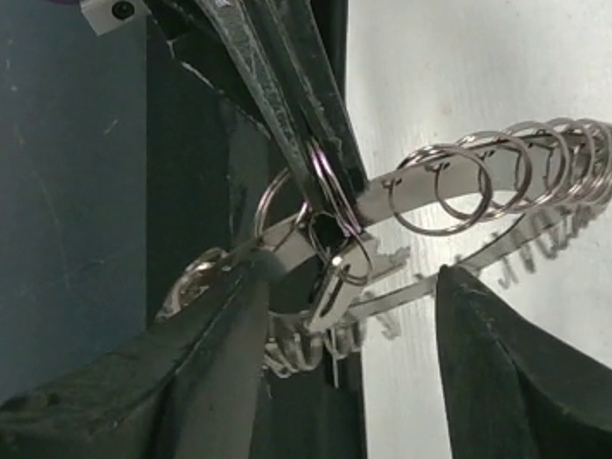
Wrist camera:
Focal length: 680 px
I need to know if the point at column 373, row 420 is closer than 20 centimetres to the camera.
No
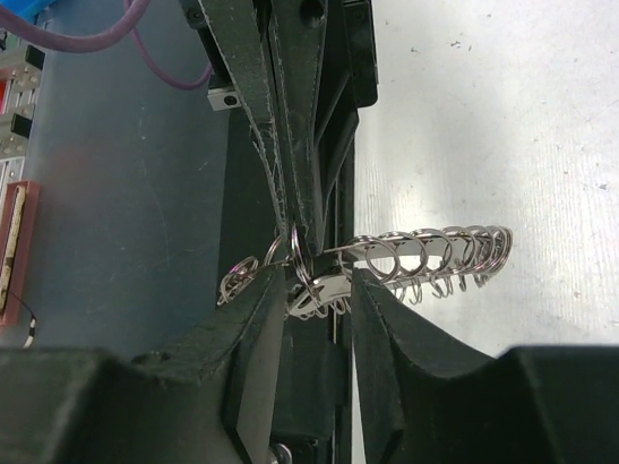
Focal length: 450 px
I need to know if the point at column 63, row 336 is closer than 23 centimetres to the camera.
No
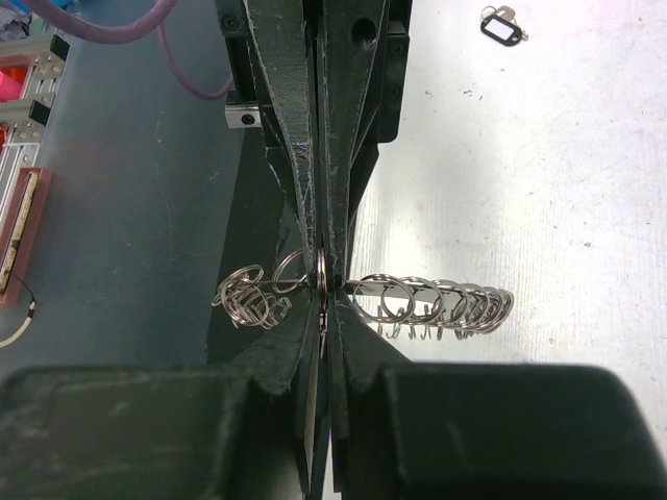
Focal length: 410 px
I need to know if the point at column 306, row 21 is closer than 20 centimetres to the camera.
Yes
